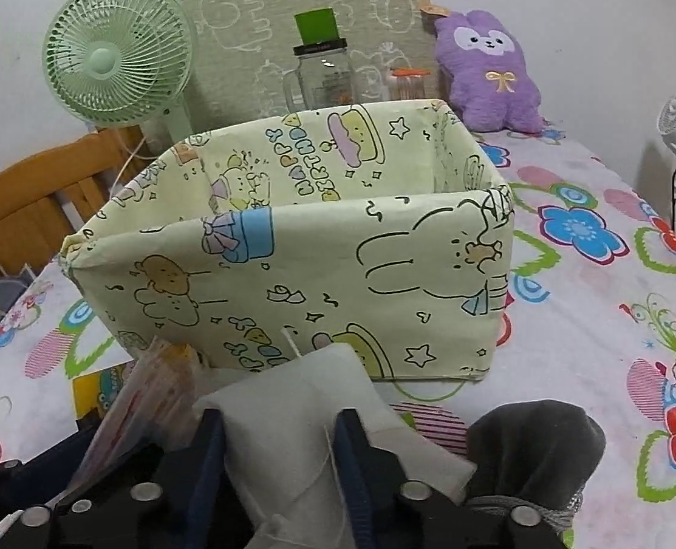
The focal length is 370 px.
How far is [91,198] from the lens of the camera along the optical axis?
26.93 inches

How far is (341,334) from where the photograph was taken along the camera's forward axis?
156 millimetres

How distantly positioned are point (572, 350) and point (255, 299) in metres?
0.169

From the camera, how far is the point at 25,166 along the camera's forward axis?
619mm

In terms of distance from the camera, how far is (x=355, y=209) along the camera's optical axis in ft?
0.395

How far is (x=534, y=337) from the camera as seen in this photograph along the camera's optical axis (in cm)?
18.7

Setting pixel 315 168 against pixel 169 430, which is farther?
pixel 315 168

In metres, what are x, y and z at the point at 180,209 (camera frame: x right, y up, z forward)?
(-0.108, 0.048, 0.245)

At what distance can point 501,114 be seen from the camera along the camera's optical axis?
44.1 centimetres

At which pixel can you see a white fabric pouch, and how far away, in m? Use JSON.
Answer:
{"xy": [313, 432], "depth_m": 0.112}

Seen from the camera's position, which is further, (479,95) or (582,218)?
(479,95)

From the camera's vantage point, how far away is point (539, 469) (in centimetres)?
9.6

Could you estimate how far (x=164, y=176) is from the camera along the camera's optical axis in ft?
0.755

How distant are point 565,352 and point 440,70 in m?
0.541

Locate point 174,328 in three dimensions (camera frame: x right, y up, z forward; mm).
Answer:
(-78, -25, 166)

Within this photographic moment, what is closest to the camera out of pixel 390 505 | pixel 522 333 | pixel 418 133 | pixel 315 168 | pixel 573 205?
pixel 390 505

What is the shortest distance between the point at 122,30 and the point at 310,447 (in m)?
0.479

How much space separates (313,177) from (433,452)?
20.7 centimetres
